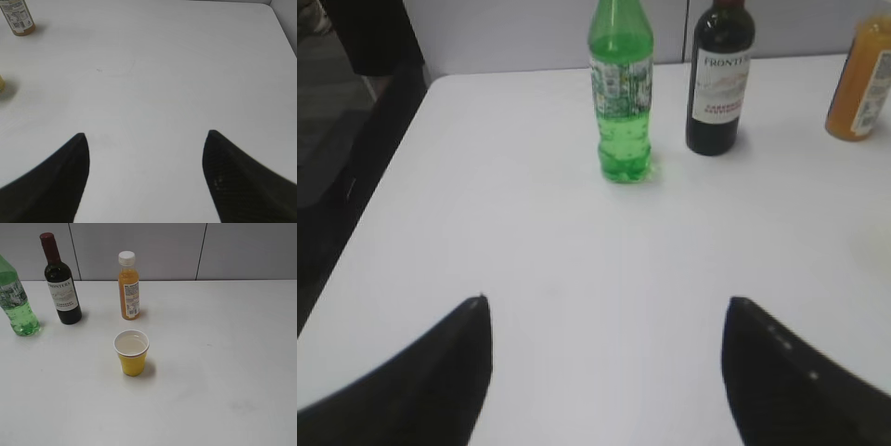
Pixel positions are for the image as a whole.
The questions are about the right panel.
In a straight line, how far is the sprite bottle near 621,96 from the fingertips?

34.8 cm

